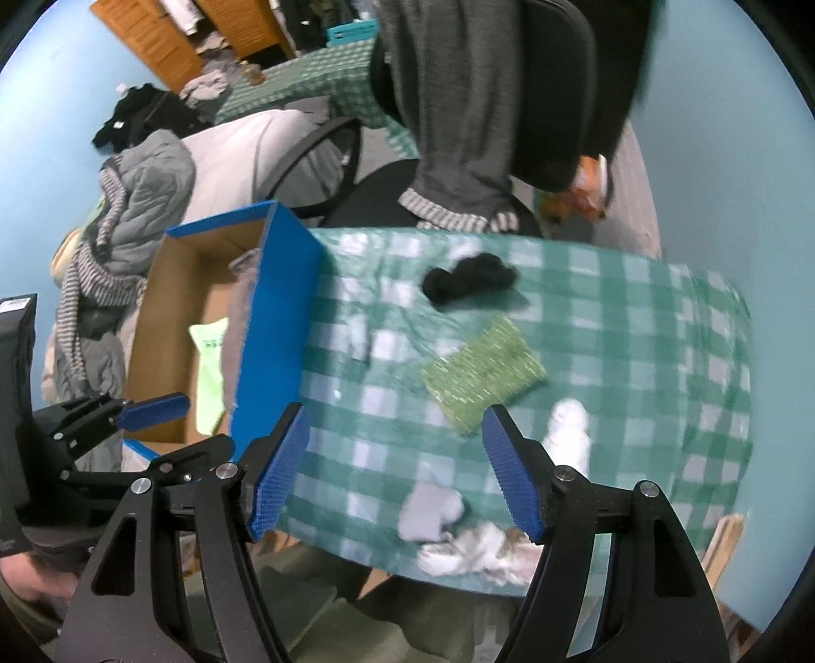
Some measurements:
the glittery green knitted cloth physical width: 6.8 centimetres.
nearest pick (the glittery green knitted cloth, the thick grey towel at (457, 104)): The glittery green knitted cloth.
